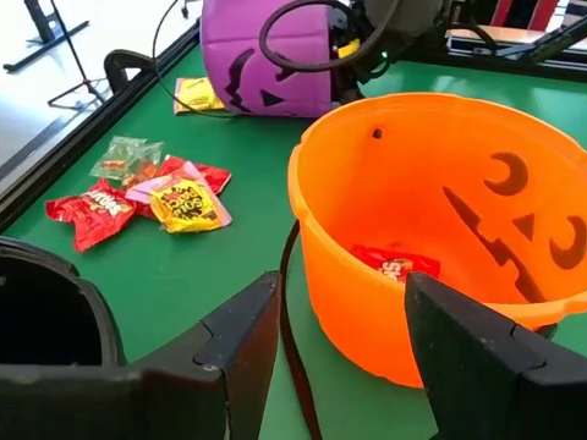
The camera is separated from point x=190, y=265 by 13.5 inches.
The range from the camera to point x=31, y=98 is 85.8 inches.
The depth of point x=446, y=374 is 3.1 inches.
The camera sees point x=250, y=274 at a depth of 13.2 inches.
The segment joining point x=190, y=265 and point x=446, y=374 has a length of 11.4 inches.
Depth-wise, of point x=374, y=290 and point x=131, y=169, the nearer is point x=374, y=290.
